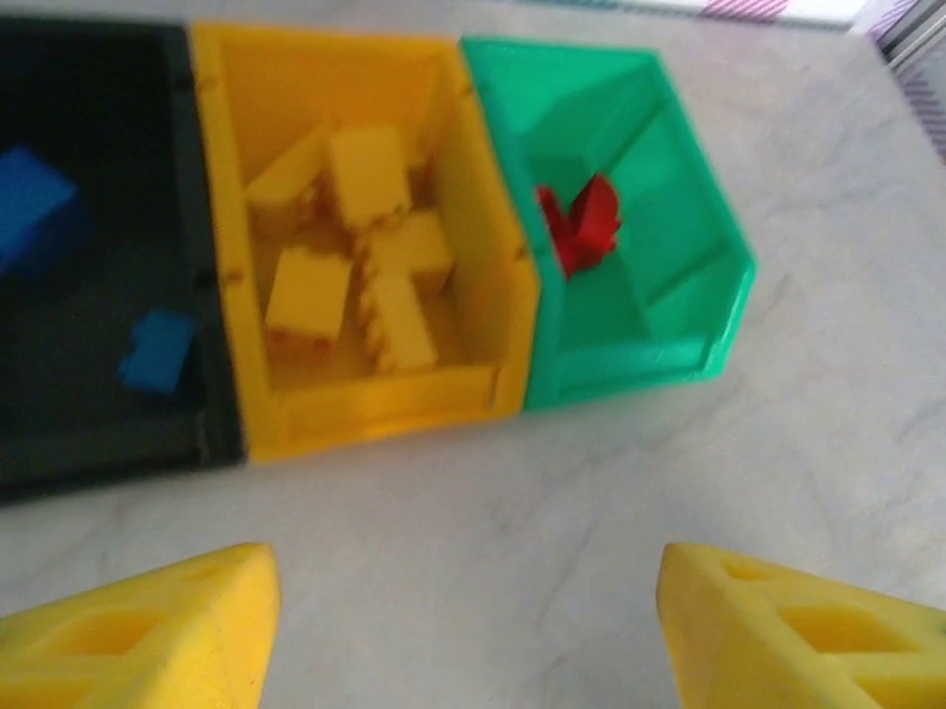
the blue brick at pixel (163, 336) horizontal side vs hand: Left
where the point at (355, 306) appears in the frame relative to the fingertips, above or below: Above
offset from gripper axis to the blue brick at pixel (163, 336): Left: 0.123 m, down: 0.023 m
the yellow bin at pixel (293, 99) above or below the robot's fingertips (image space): Above
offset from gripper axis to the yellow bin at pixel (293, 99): Left: 0.082 m, up: 0.062 m
